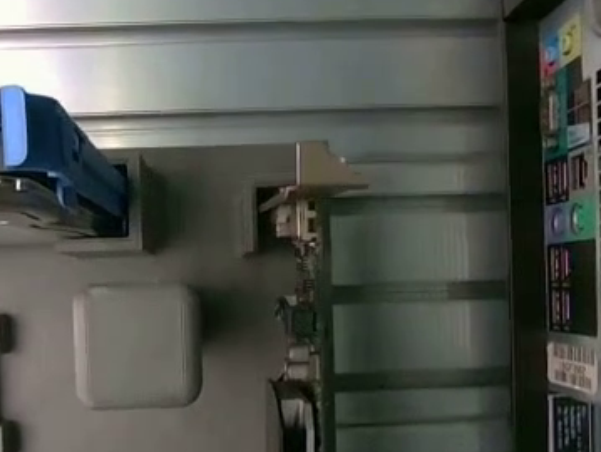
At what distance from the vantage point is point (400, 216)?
0.305m

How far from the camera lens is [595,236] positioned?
0.258 meters

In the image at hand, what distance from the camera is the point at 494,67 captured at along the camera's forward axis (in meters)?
0.314

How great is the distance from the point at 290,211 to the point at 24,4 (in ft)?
0.551

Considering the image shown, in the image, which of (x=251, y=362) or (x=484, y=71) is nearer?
(x=251, y=362)

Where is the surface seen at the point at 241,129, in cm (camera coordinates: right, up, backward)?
(-2.7, 4.3, -30.2)

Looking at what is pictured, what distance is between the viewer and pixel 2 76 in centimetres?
29.4

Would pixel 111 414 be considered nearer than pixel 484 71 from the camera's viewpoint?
Yes

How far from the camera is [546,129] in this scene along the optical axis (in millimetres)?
288

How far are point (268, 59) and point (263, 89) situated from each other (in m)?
0.014

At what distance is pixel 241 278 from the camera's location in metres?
0.290

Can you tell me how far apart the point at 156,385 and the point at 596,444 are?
0.222 meters

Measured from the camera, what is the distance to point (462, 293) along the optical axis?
0.305 m

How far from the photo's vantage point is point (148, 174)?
0.274 meters

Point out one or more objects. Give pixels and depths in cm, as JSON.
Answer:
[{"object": "gpu", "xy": [295, 395], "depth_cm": 22.0}]

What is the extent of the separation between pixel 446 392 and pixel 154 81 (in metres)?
0.193

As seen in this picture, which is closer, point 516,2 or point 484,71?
point 516,2

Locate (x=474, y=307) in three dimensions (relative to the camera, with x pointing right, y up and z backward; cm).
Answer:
(7.8, -3.7, -30.5)
